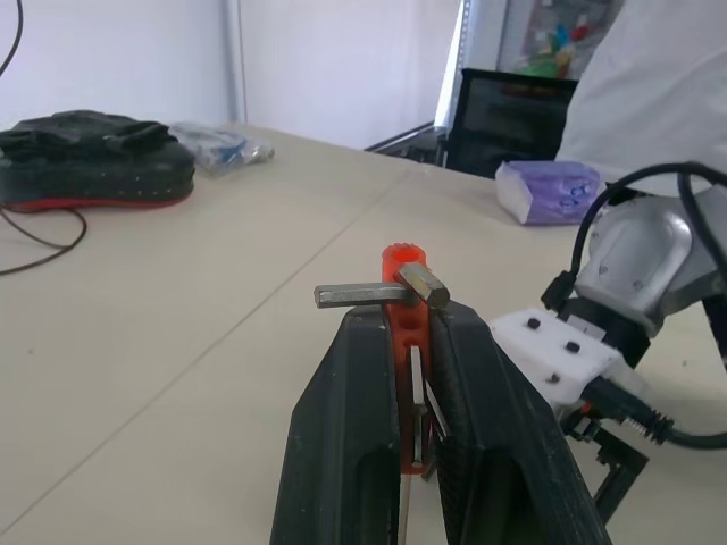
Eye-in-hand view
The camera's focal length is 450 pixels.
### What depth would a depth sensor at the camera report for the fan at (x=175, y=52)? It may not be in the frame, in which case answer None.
None

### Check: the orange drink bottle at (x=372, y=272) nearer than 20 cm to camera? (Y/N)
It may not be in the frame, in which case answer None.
None

### Quick sanity check: the spot at pixel (x=22, y=495) more than 60 cm out from the camera? (Y/N)
N.

